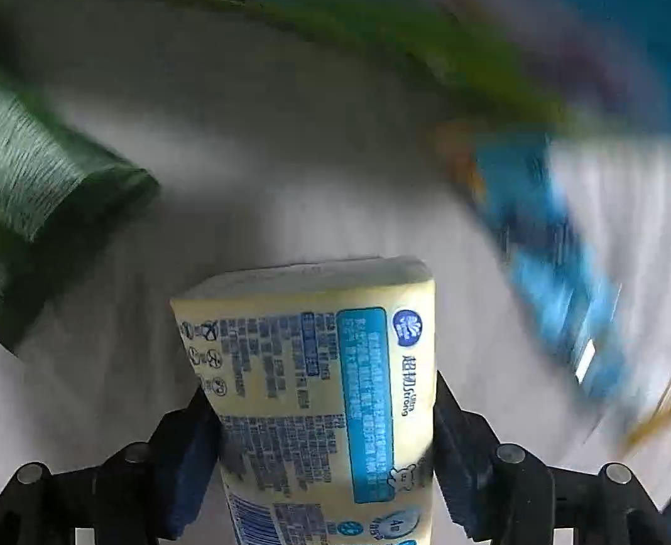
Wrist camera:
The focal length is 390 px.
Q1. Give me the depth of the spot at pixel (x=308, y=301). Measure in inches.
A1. 3.0 in

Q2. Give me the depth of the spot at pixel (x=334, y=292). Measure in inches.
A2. 3.0 in

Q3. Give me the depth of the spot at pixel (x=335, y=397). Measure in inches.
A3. 3.1 in

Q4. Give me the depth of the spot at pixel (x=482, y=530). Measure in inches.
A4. 2.4 in

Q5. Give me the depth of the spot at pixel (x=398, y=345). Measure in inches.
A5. 3.0 in

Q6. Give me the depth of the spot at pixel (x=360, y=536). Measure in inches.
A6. 3.5 in

